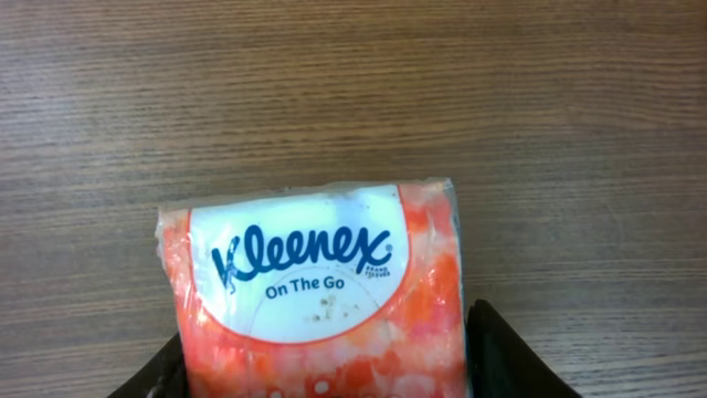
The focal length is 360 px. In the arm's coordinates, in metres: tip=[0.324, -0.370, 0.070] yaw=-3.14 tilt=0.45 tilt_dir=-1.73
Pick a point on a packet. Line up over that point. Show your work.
Packet: pixel (313, 271)
Going straight down, the gripper lands at: (350, 326)
Error right in the image ≈ -0.009 m
Error up in the image ≈ 0.021 m
Image right, in the arm's axes = (cos(yaw), sin(yaw)) = (cos(-3.14), sin(-3.14)) = (-1.000, -0.002)
Image up, in the arm's axes = (-sin(yaw), cos(yaw)) = (0.002, -1.000)
Move = error right · image right + error up · image up = -0.009 · (-1.000, -0.002) + 0.021 · (0.002, -1.000) = (0.009, -0.021) m
Goal = tip + move = (0.324, -0.370) + (0.009, -0.021) = (0.333, -0.391) m
Length of the move = √(0.009² + (-0.021)²) = 0.023 m
Lined up before the move (within 0.02 m)? 0.023 ≥ 0.02, so no
